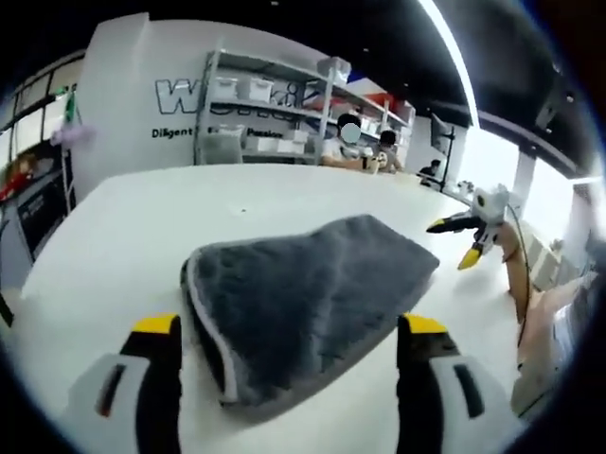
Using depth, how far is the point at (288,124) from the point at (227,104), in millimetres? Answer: ~1000 millimetres
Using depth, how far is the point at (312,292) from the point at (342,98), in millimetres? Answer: ~3837 millimetres
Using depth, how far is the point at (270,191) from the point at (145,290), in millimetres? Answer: ~451 millimetres
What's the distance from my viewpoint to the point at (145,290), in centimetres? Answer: ~18.0 centimetres
